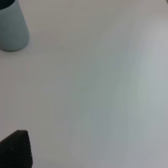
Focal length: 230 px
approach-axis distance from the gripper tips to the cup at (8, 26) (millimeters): 334
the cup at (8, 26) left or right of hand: left
